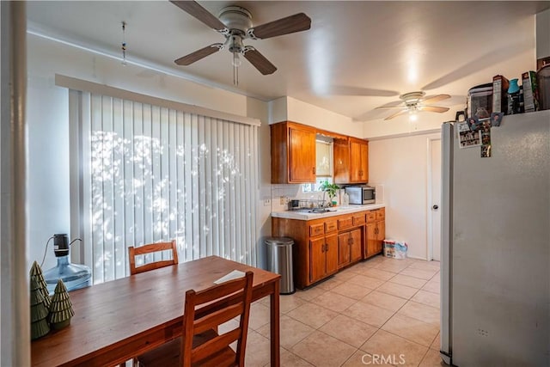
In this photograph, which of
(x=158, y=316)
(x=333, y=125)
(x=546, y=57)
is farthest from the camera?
(x=333, y=125)

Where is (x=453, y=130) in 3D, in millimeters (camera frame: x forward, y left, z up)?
(1970, -1306, 390)

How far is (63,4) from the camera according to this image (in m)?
1.71

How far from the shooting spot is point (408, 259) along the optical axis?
4.74 meters

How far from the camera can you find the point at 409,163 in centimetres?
482

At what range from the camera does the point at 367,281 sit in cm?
368

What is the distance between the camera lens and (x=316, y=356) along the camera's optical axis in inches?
83.7

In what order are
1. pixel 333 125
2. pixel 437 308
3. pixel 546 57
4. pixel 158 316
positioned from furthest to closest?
pixel 333 125, pixel 437 308, pixel 546 57, pixel 158 316

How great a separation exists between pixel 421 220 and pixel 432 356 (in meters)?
3.01

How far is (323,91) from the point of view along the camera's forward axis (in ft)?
11.2

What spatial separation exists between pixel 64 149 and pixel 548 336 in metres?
3.49

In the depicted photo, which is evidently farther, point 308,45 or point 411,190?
point 411,190

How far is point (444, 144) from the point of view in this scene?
6.64 ft

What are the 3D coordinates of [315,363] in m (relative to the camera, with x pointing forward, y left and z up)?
(2.04, -0.31, -1.37)

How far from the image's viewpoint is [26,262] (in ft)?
1.49

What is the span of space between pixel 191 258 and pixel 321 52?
7.81 feet

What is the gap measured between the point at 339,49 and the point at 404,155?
125 inches

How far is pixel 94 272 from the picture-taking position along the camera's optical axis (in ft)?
7.24

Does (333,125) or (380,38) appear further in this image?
(333,125)

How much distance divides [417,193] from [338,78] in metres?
2.85

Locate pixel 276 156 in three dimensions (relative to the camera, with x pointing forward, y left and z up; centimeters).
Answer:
(374, -2, 37)

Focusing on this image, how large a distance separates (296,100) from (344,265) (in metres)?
2.52

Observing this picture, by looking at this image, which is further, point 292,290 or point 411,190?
point 411,190
